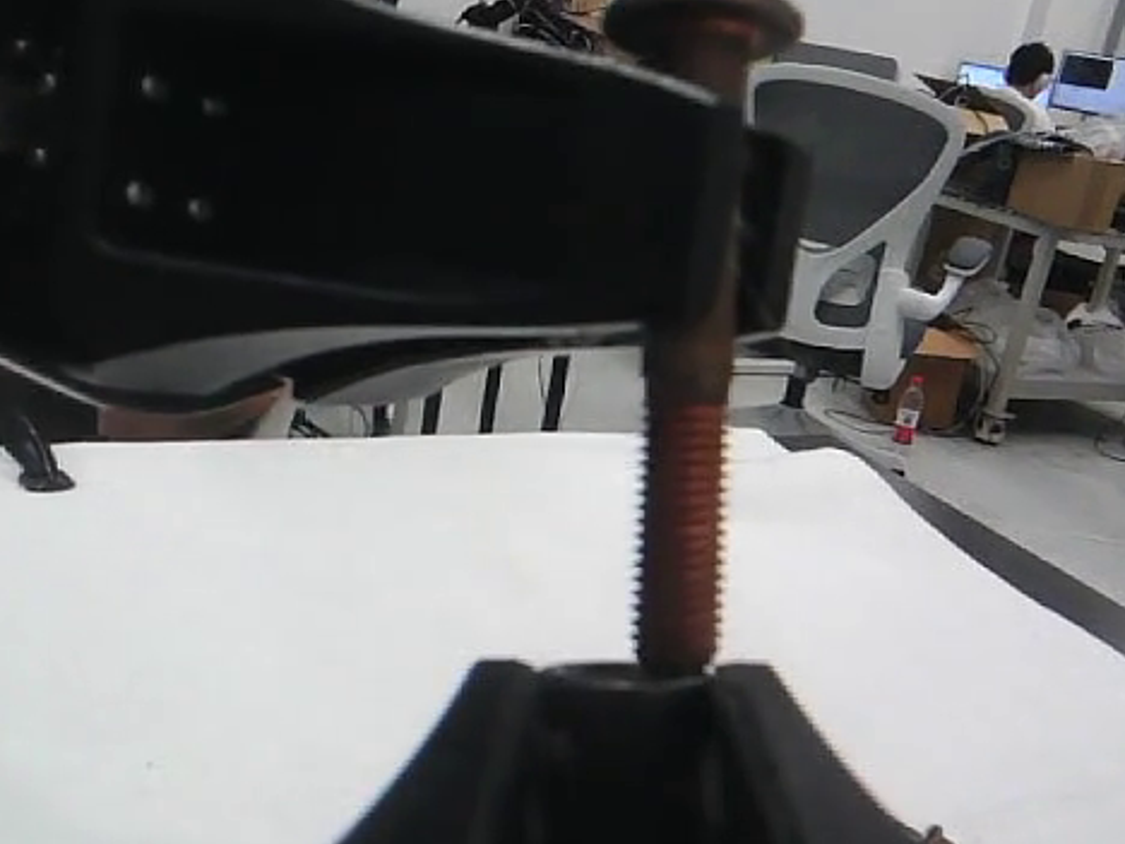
Which way should the camera pan to bring the box at (1066, 191) to the middle of the frame: left or right?
right

Suppose a sheet of paper hides the photo's right half. Would most of the box at (1066, 191) be hidden?
yes

